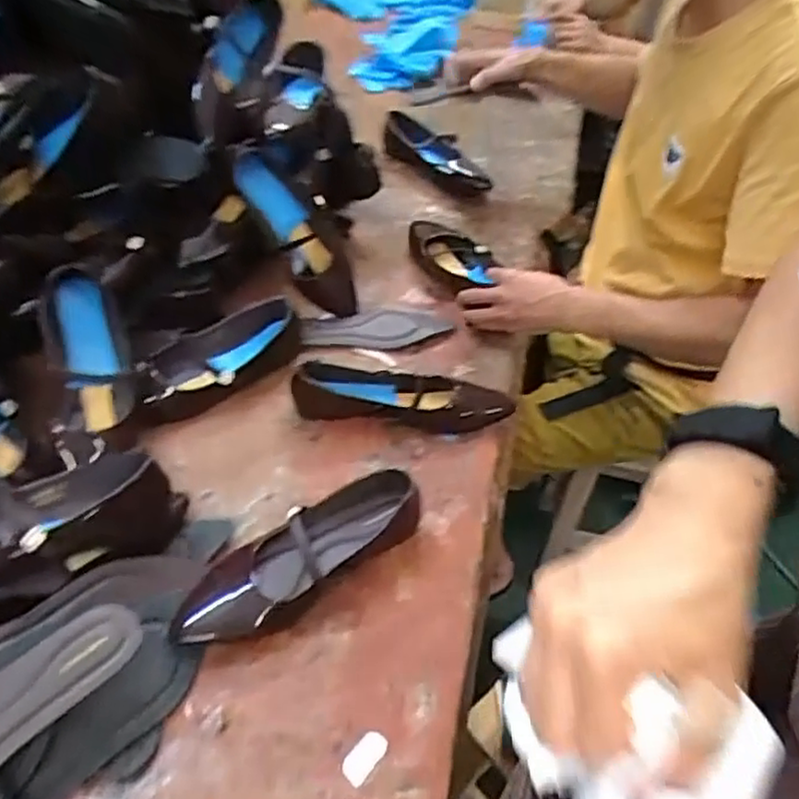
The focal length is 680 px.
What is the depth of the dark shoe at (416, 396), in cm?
80.1
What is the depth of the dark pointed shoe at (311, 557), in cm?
65.3
